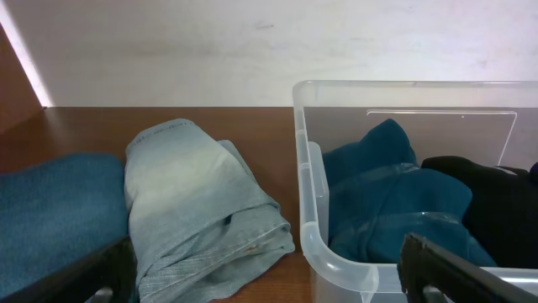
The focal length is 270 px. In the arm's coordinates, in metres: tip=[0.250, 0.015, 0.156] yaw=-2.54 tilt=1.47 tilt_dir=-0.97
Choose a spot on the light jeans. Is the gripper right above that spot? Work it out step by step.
Light jeans: at (210, 227)
Spot straight below the gripper: below the picture
Offset right in the picture ≈ -0.057 m
Offset up in the picture ≈ 0.119 m
Picture right, in the arm's axes = (cos(yaw), sin(yaw)) = (cos(-2.54), sin(-2.54)) = (-0.824, -0.566)
Picture up, in the arm's axes = (-sin(yaw), cos(yaw)) = (0.566, -0.824)
Move = offset right × picture right + offset up × picture up = -0.057 × (-0.824, -0.566) + 0.119 × (0.566, -0.824) = (0.114, -0.066) m
Target = tip + move = (0.250, 0.015) + (0.114, -0.066) = (0.364, -0.051) m
Distance to move = √(0.114² + (-0.066)²) = 0.132 m
Lined up (within 0.02 m)? 0.132 ≥ 0.02, so no
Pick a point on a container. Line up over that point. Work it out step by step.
Container: at (469, 120)
Spot straight below the gripper: below the picture
Offset right in the picture ≈ 0.262 m
Offset up in the picture ≈ 0.262 m
Picture right, in the arm's axes = (cos(yaw), sin(yaw)) = (cos(-2.54), sin(-2.54)) = (-0.824, -0.566)
Picture up, in the arm's axes = (-sin(yaw), cos(yaw)) = (0.566, -0.824)
Move = offset right × picture right + offset up × picture up = 0.262 × (-0.824, -0.566) + 0.262 × (0.566, -0.824) = (-0.068, -0.364) m
Target = tip + move = (0.250, 0.015) + (-0.068, -0.364) = (0.182, -0.349) m
Distance to move = √((-0.068)² + (-0.364)²) = 0.370 m
Already lined up (within 0.02 m)? 0.370 ≥ 0.02, so no
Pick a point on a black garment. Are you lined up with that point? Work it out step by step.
Black garment: at (501, 214)
Spot straight below the gripper: below the picture
Offset right in the picture ≈ 0.208 m
Offset up in the picture ≈ 0.113 m
Picture right, in the arm's axes = (cos(yaw), sin(yaw)) = (cos(-2.54), sin(-2.54)) = (-0.824, -0.566)
Picture up, in the arm's axes = (-sin(yaw), cos(yaw)) = (0.566, -0.824)
Move = offset right × picture right + offset up × picture up = 0.208 × (-0.824, -0.566) + 0.113 × (0.566, -0.824) = (-0.107, -0.211) m
Target = tip + move = (0.250, 0.015) + (-0.107, -0.211) = (0.143, -0.196) m
Distance to move = √((-0.107)² + (-0.211)²) = 0.237 m
Lined up (within 0.02 m)? 0.237 ≥ 0.02, so no
